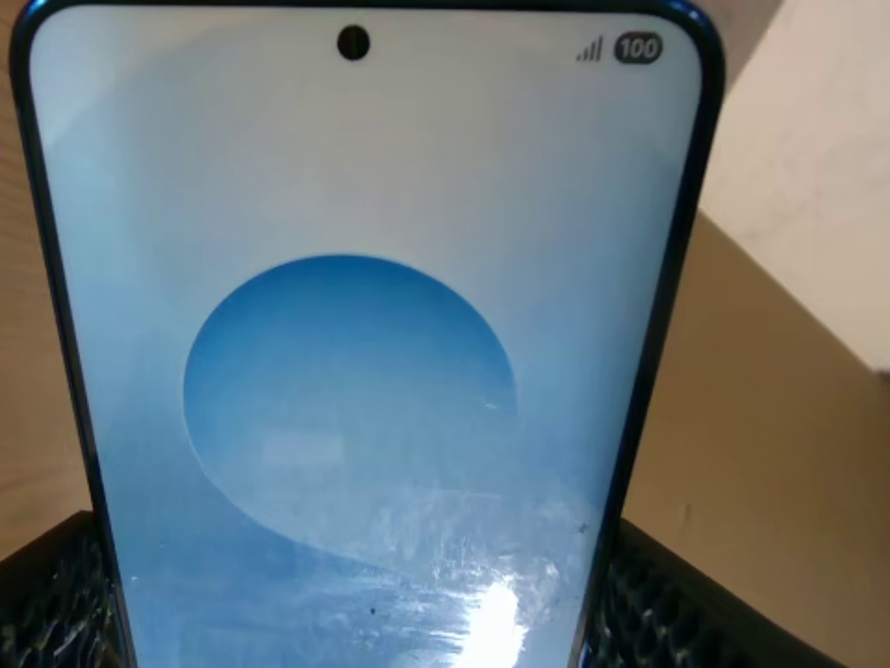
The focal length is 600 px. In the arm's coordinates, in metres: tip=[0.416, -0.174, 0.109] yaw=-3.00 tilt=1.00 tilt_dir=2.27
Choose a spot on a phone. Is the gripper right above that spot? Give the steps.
Phone: at (366, 192)
Where the gripper would land: (350, 547)
Error right in the picture ≈ 0.025 m
Error up in the picture ≈ 0.042 m
Picture right, in the arm's axes = (cos(yaw), sin(yaw)) = (cos(-3.00), sin(-3.00)) = (-0.990, -0.141)
Picture up, in the arm's axes = (-sin(yaw), cos(yaw)) = (0.141, -0.990)
Move = error right × picture right + error up × picture up = 0.025 × (-0.990, -0.141) + 0.042 × (0.141, -0.990) = (-0.019, -0.045) m
Goal = tip + move = (0.416, -0.174) + (-0.019, -0.045) = (0.397, -0.219) m
Distance to move = √((-0.019)² + (-0.045)²) = 0.049 m
Lined up (within 0.02 m)? 0.049 ≥ 0.02, so no
